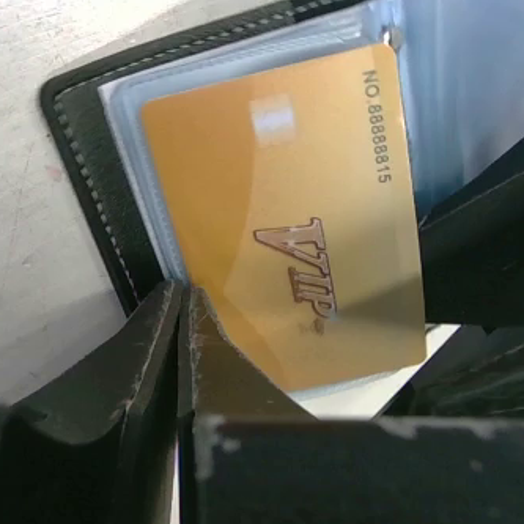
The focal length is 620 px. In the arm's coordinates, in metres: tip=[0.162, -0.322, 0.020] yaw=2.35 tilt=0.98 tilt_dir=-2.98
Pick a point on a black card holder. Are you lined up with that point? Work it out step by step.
Black card holder: at (84, 151)
Spot straight below the gripper: (164, 293)
Error right in the picture ≈ -0.023 m
Error up in the picture ≈ 0.035 m
Picture right, in the arm's axes = (cos(yaw), sin(yaw)) = (cos(2.35), sin(2.35)) = (-0.703, 0.711)
Picture up, in the arm's axes = (-sin(yaw), cos(yaw)) = (-0.711, -0.703)
Move = error right × picture right + error up × picture up = -0.023 × (-0.703, 0.711) + 0.035 × (-0.711, -0.703) = (-0.009, -0.041) m
Target = tip + move = (0.162, -0.322) + (-0.009, -0.041) = (0.153, -0.363) m
Length of the move = √((-0.009)² + (-0.041)²) = 0.042 m
Lined up (within 0.02 m)? 0.042 ≥ 0.02, so no
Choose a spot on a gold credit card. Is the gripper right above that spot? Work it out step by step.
Gold credit card: at (284, 213)
Spot straight below the gripper: (164, 293)
Error right in the picture ≈ 0.019 m
Error up in the picture ≈ 0.021 m
Picture right, in the arm's axes = (cos(yaw), sin(yaw)) = (cos(2.35), sin(2.35)) = (-0.703, 0.711)
Picture up, in the arm's axes = (-sin(yaw), cos(yaw)) = (-0.711, -0.703)
Move = error right × picture right + error up × picture up = 0.019 × (-0.703, 0.711) + 0.021 × (-0.711, -0.703) = (-0.028, -0.001) m
Target = tip + move = (0.162, -0.322) + (-0.028, -0.001) = (0.134, -0.323) m
Length of the move = √((-0.028)² + (-0.001)²) = 0.028 m
Lined up (within 0.02 m)? 0.028 ≥ 0.02, so no
